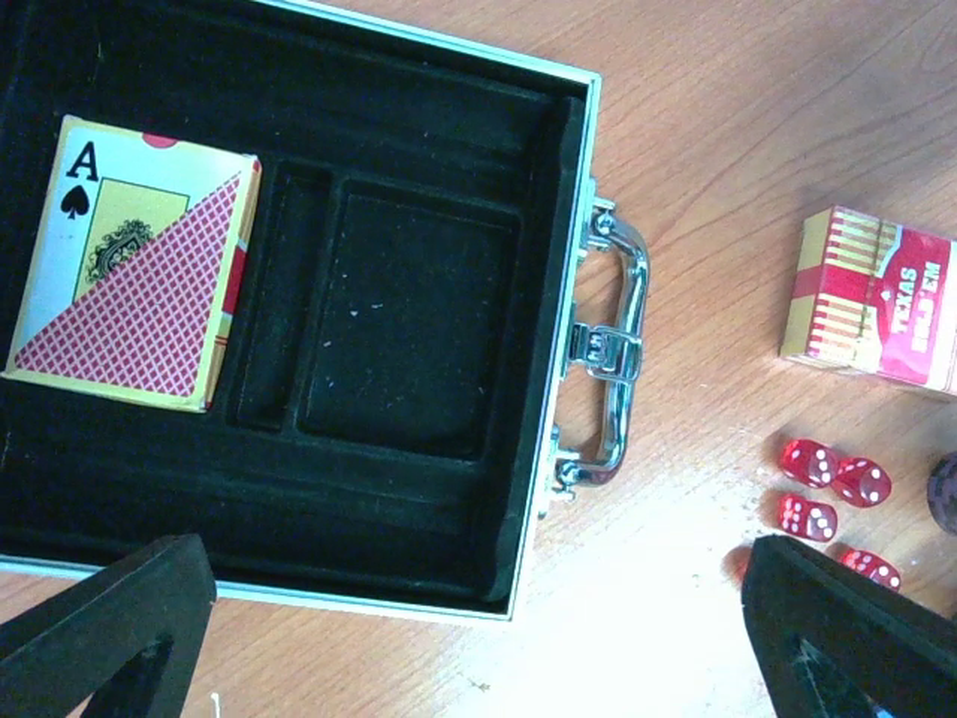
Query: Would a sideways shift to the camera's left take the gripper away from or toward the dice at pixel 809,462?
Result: Away from.
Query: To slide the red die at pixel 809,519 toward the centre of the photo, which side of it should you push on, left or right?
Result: Right.
